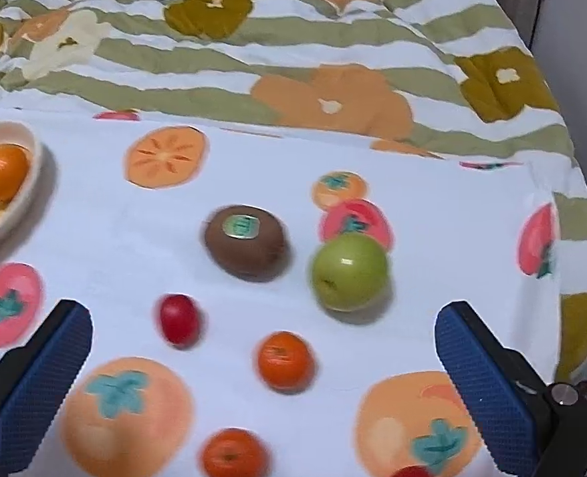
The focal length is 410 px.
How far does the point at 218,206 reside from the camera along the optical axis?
13.52 inches

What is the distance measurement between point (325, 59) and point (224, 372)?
64.4cm

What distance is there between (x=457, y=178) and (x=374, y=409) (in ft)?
0.72

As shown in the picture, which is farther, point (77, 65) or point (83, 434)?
point (77, 65)

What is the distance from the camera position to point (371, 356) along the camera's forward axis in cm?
27.1

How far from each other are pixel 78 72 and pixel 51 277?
68.1cm

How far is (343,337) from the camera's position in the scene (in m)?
0.28

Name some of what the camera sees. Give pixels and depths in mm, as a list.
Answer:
- cloth [138,260]: 314 mm
- plate [28,194]: 319 mm

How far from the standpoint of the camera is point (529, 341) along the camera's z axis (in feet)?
0.77

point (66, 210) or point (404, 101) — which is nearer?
point (66, 210)

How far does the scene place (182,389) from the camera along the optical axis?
10.15 inches

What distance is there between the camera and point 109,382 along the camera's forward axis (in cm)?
25.7

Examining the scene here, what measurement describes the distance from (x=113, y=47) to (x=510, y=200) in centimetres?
86.2

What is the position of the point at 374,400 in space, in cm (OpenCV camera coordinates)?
(5.4, 10.8, 25.3)

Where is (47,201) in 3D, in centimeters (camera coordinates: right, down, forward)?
(-23.9, -3.1, 34.8)

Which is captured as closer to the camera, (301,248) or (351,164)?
(301,248)

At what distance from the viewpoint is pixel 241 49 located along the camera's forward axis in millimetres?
783

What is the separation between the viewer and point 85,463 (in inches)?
8.74
